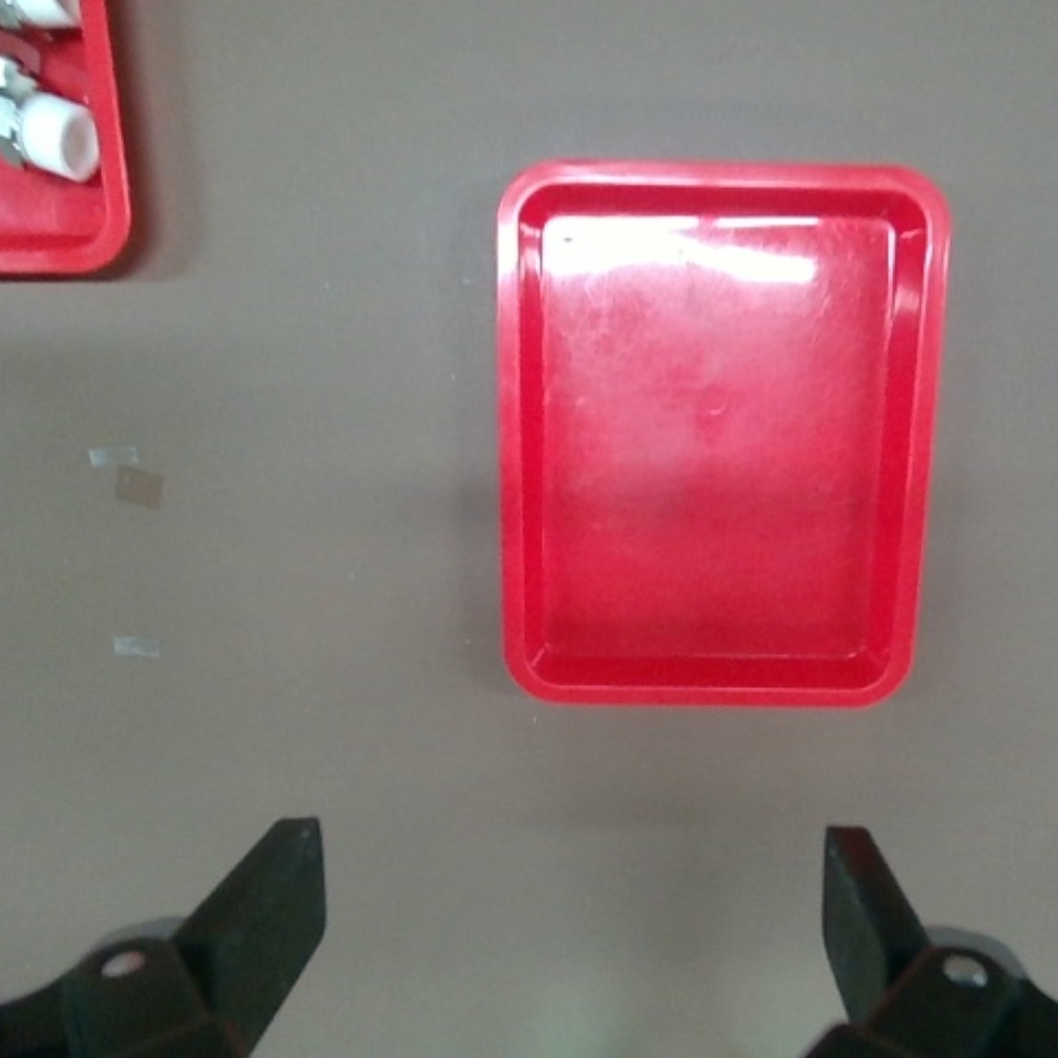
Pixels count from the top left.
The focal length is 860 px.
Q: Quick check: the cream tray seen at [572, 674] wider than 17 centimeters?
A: Can't see any cream tray
Q: Am I right that the red tray seen at [710, 430] is wider than 40 centimeters?
A: Nope
